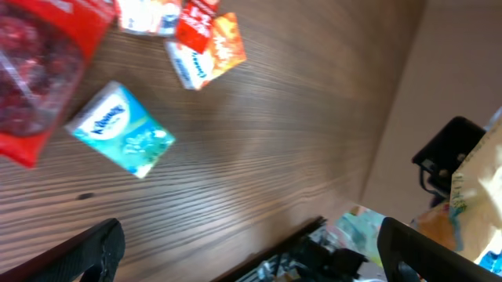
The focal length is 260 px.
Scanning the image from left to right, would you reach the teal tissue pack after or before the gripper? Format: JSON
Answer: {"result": "before"}
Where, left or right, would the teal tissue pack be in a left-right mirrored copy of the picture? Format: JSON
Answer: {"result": "right"}
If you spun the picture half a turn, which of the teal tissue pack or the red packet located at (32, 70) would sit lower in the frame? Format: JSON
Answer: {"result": "the red packet"}
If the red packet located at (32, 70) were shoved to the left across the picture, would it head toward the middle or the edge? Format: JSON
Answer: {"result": "the edge"}
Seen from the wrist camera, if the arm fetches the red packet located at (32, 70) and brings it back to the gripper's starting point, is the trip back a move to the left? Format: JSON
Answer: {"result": "no"}
